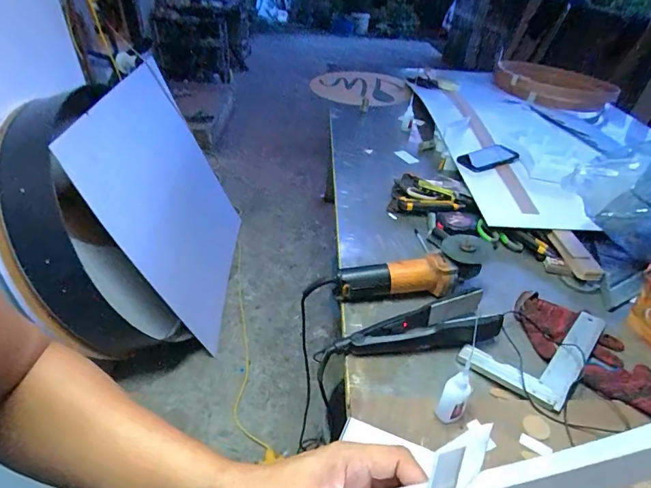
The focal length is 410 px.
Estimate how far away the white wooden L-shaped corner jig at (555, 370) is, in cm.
67.3
